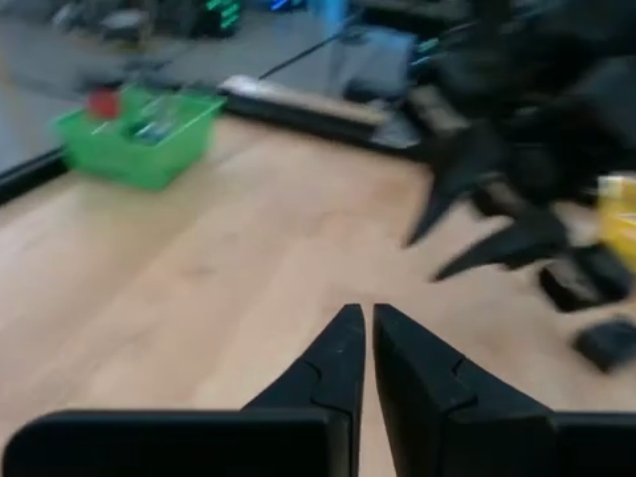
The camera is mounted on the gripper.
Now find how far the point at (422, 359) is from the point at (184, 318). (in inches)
10.1 inches.

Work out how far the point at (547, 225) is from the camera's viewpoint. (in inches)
9.4 inches.

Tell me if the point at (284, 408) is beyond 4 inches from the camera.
No.

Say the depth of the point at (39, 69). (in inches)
117.0 inches.

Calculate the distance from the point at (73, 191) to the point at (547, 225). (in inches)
15.9 inches.

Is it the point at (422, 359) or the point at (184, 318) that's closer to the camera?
The point at (422, 359).

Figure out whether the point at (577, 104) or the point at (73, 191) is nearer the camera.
The point at (577, 104).

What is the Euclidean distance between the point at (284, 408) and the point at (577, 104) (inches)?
9.0 inches.

